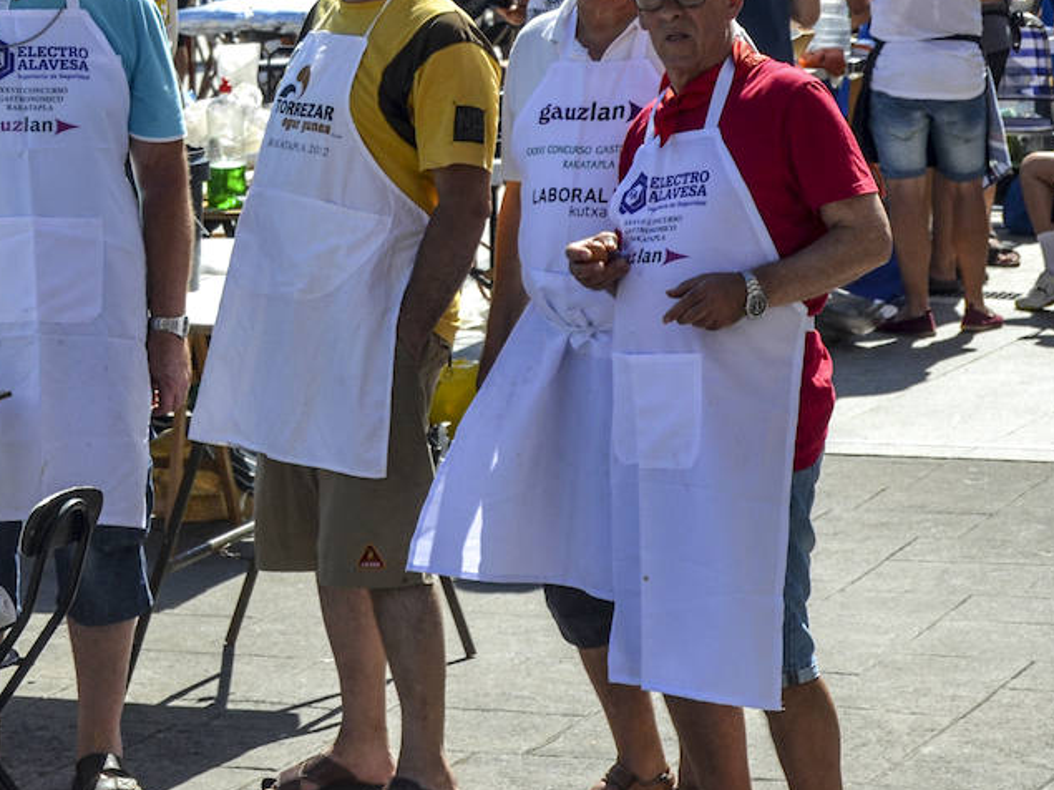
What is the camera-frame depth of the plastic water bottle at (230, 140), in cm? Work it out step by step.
Edge pixels: (237, 86), (231, 211)
True span across the line of sight ≈ 37.7 cm
Span in the image = √((237 - 231)² + (211 - 86)²) = 125 px
Focal length ≈ 5310 px
Distance from the camera = focal length · true span / span in the image = 5310 · 37.7 / 125 = 1601.5 cm
